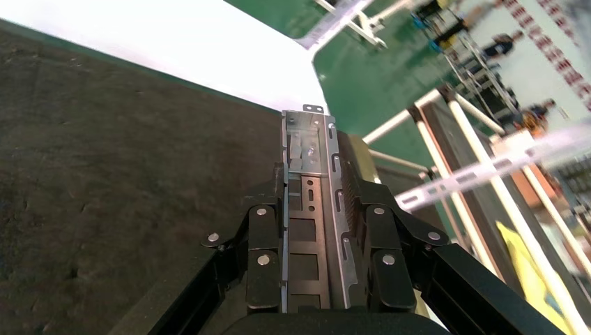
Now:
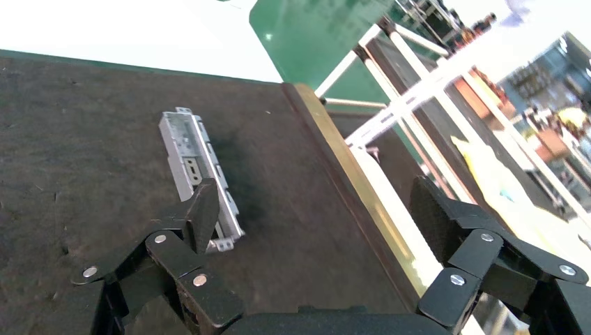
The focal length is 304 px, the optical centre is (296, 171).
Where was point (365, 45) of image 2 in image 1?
[421, 107]
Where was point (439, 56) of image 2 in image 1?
[493, 132]
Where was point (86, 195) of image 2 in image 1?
[115, 212]
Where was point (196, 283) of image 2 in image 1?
on the gripper
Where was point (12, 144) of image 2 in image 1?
[59, 142]
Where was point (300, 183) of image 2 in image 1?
hidden
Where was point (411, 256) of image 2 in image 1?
out of view
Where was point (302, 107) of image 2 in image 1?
[353, 160]
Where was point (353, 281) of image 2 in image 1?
out of view
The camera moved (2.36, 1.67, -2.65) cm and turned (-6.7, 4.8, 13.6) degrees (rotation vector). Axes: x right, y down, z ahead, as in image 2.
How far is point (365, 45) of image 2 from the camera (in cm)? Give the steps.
Match in image 1: (421, 107)
Lens distortion: small
Corrected for the turn = (421, 107) rotated by (6.7, -4.8, -13.6) degrees = (374, 46)
Parallax in x = 374 − 365 = 9 px, too small to triangulate
Estimated depth ≈ 103.2 cm
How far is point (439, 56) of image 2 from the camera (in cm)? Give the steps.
Match in image 1: (493, 132)
Lens distortion: small
Corrected for the turn = (493, 132) rotated by (6.7, -4.8, -13.6) degrees = (446, 56)
Parallax in x = 446 − 439 = 7 px, too small to triangulate
Estimated depth ≈ 141.7 cm
